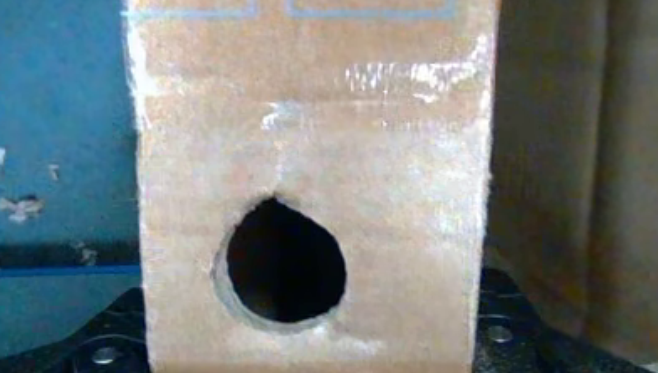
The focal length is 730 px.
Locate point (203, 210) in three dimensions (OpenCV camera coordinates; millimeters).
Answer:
(-18, 4, 103)

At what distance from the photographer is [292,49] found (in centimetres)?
9.8

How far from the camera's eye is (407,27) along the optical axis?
3.85 inches

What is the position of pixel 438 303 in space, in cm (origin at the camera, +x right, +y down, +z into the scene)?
(1.6, 1.7, 10.6)

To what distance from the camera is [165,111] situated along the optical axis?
100 mm

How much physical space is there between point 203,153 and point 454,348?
0.046 metres

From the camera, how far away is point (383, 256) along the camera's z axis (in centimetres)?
10.4

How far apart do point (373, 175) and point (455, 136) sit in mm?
12

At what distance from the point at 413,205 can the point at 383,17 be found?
2.6cm

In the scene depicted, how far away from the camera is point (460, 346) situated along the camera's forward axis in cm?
10.7

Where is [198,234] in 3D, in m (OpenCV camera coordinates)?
(-0.019, 0.007, 0.103)

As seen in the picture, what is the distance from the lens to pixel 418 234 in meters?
0.104

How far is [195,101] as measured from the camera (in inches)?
3.91

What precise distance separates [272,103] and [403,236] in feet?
0.085

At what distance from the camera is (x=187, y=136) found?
3.95 inches

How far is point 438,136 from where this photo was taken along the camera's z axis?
0.101 meters
